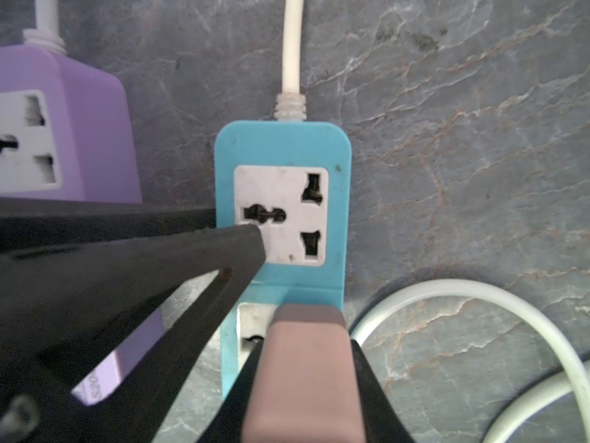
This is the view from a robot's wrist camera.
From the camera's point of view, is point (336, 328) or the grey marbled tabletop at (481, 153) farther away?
The grey marbled tabletop at (481, 153)
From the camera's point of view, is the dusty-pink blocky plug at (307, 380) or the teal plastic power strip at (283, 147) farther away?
The teal plastic power strip
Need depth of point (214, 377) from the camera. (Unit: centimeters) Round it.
14 centimeters
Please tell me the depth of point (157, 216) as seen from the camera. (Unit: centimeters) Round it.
9 centimeters
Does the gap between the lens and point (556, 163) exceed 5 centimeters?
Yes
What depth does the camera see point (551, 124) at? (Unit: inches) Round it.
4 inches
